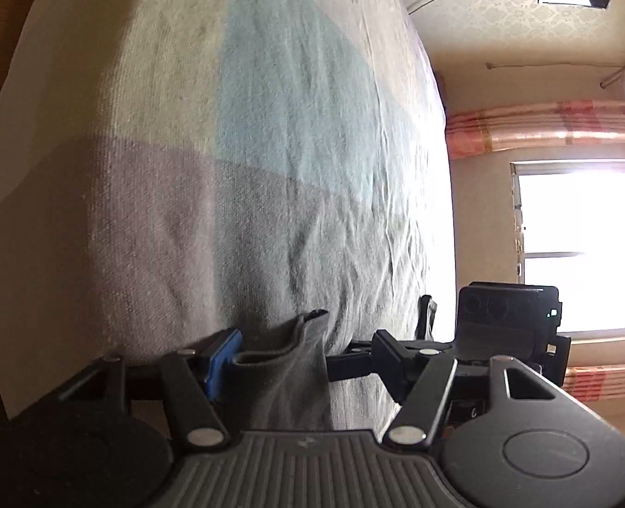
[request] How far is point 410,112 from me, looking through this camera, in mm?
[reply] Roughly 446mm.
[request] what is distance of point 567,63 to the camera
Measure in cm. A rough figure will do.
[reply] 166cm.
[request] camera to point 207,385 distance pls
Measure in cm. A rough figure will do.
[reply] 9cm, roughly.
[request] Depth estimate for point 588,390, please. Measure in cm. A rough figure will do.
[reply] 182cm from the camera.
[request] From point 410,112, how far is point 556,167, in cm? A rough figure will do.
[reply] I'd say 242cm.
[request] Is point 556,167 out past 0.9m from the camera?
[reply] Yes.
